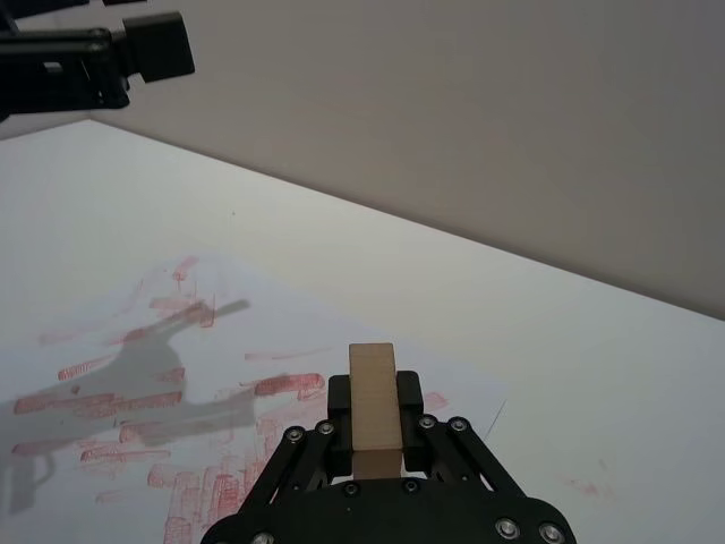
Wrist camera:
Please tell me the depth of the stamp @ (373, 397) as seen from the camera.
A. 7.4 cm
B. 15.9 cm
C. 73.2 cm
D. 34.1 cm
B. 15.9 cm
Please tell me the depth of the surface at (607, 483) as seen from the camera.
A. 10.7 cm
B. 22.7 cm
B. 22.7 cm
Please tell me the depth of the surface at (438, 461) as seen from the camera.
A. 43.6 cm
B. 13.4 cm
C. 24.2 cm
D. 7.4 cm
B. 13.4 cm
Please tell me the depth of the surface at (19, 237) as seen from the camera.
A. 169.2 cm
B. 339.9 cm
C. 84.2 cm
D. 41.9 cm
D. 41.9 cm
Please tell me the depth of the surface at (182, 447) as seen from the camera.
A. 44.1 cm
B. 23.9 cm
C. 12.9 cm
B. 23.9 cm
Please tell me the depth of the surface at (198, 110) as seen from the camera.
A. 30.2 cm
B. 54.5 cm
B. 54.5 cm
